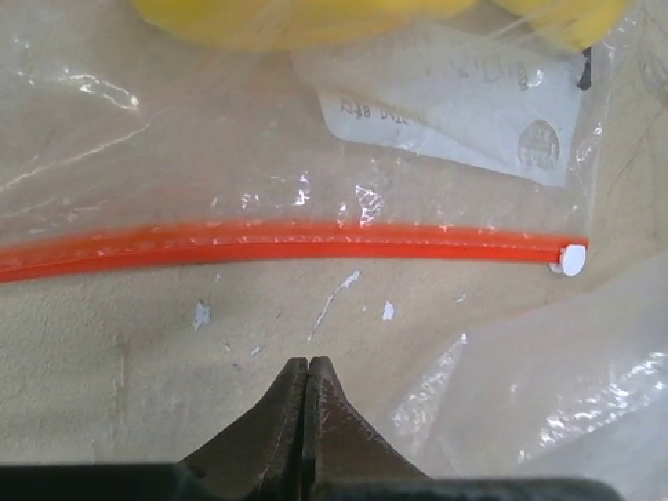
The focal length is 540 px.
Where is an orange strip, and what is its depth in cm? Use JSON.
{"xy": [188, 242], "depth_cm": 15.5}
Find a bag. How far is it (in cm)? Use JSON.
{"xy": [72, 135], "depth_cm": 13.6}
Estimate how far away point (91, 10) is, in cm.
13.3
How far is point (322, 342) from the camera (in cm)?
18.9
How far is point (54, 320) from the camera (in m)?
0.14
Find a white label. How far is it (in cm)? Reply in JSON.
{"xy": [446, 93], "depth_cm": 19.3}
